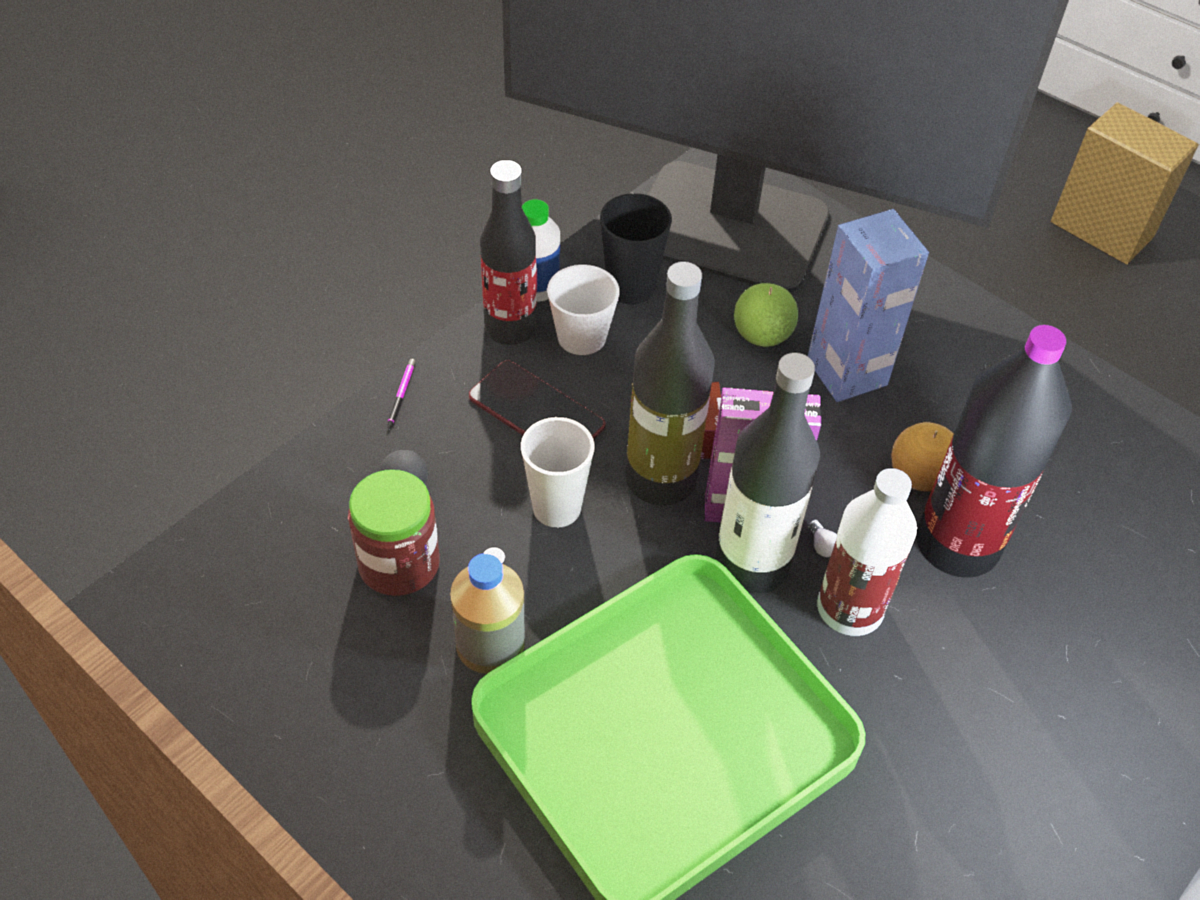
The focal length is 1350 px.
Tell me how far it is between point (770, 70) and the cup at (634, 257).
Roughly 0.8 ft.

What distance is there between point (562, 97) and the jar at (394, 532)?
Roughly 2.0 ft.

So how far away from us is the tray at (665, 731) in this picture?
Roughly 4.1 ft.

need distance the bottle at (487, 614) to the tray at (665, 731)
Roughly 0.7 ft.

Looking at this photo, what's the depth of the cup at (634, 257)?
Roughly 4.9 ft.

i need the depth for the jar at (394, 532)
Roughly 4.1 ft.

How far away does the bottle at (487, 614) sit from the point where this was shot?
Roughly 4.0 ft.

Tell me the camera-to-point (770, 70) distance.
Roughly 4.8 ft.

